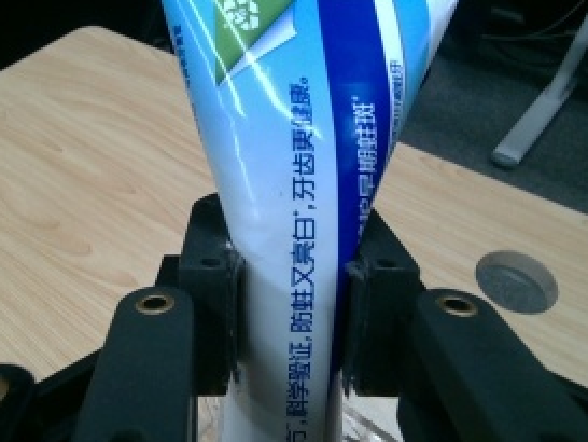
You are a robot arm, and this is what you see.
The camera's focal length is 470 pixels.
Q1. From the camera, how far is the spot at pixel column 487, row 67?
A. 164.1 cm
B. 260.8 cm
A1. A.

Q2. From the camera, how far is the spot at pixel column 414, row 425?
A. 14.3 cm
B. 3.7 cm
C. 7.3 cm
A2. C.

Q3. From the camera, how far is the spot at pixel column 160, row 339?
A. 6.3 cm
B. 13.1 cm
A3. A.

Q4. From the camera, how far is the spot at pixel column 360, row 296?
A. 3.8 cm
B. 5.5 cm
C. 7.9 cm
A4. C.

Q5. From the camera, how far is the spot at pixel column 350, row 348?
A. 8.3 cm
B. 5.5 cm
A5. A.

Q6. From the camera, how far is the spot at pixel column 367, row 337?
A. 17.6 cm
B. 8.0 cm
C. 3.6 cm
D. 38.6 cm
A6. B.

